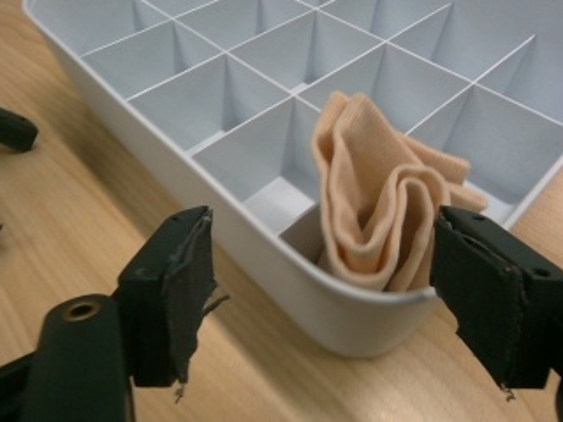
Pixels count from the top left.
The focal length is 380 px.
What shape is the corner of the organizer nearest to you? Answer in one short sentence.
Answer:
The nearest corner of the organizer is rounded.
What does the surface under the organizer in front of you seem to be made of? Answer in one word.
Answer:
Wood
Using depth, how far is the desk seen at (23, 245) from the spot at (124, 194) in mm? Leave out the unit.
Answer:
62
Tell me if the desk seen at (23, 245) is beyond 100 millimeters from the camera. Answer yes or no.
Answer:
Yes
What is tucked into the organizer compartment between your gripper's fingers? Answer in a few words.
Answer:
A folded peach-coloured cloth
